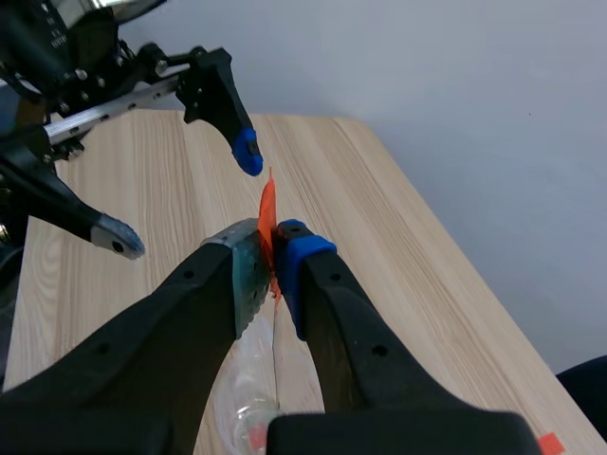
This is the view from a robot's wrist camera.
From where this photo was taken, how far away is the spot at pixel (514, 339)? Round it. Roughly 20 inches
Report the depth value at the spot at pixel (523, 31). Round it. Roughly 25 inches
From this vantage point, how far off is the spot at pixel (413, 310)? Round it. Roughly 20 inches
